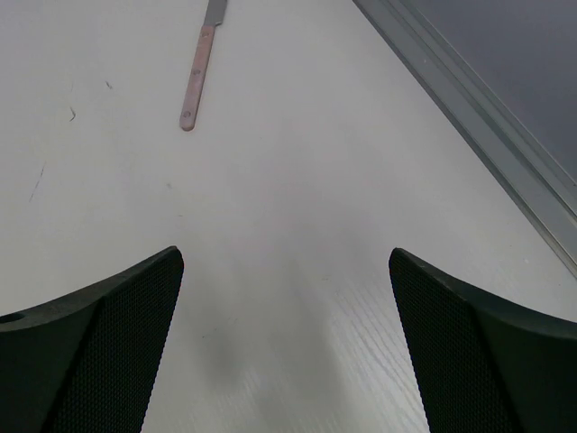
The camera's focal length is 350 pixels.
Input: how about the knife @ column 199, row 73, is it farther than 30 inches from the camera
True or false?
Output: false
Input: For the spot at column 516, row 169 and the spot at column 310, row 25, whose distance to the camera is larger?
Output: spot at column 310, row 25
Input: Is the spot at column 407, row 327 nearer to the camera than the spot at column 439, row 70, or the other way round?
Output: spot at column 407, row 327
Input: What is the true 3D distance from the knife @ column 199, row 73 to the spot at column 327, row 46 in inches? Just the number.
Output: 4.8
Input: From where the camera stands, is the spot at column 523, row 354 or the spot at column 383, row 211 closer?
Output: spot at column 523, row 354
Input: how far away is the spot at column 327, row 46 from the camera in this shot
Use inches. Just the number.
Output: 13.0
